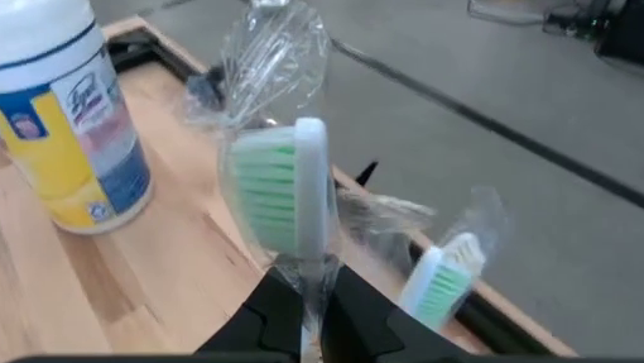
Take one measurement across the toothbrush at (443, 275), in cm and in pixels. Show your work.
True size: about 1.7 cm
Edge pixels: (420, 260), (467, 291)
Size in pixels = sqrt((467 - 420)^2 + (291 - 260)^2) = 56 px
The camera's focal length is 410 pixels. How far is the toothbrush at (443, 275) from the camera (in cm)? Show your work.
Depth = focal length * true size / size in pixels = 410 * 1.7 / 56 = 12.4 cm
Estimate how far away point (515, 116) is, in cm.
185.2
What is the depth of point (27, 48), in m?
0.267
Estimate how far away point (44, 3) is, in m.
0.265
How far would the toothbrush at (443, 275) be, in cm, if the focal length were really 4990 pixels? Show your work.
Depth = focal length * true size / size in pixels = 4990 * 1.7 / 56 = 151.5 cm
